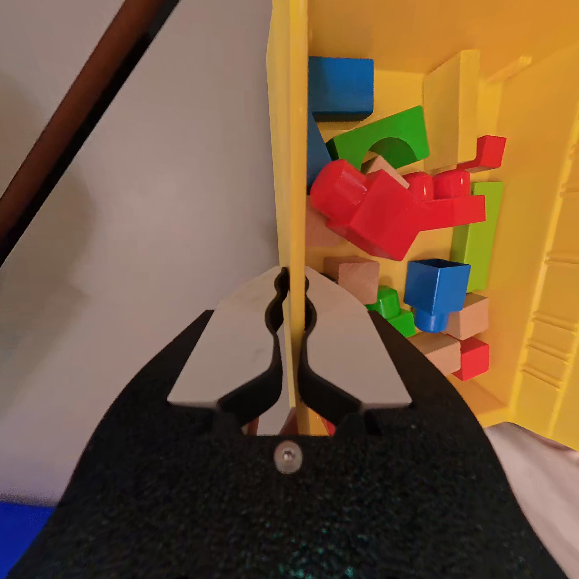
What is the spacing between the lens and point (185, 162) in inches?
7.26

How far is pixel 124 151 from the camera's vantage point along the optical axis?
0.577 feet

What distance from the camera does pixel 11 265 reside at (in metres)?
0.20

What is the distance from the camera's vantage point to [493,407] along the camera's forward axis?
0.21m

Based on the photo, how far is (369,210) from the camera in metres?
0.13

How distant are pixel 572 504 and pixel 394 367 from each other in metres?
0.68

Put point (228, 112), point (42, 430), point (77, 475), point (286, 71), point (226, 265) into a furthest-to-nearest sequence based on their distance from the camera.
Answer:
point (42, 430)
point (226, 265)
point (228, 112)
point (286, 71)
point (77, 475)

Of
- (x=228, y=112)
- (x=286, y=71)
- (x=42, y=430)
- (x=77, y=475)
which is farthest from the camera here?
(x=42, y=430)

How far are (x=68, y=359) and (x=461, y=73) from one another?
0.38 m

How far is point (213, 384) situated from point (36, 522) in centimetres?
45.6

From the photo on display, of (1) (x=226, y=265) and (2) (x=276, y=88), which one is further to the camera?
(1) (x=226, y=265)

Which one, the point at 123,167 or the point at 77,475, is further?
the point at 123,167

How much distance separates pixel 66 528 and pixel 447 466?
7.2 centimetres

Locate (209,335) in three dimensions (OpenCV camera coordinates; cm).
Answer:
(-2.7, 1.5, 8.2)

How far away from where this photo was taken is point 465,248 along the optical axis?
19.7 cm

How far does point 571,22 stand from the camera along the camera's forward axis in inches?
5.33

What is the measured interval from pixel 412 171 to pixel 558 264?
120 millimetres

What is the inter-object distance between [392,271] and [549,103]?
14.3 cm

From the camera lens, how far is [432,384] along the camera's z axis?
0.07m

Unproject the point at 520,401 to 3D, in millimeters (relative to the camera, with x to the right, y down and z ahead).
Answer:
(192, 93, 202)

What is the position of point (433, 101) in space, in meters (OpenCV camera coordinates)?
(0.096, -0.125, 0.162)

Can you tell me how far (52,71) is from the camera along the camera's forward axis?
0.15 metres

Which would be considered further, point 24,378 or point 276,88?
point 24,378
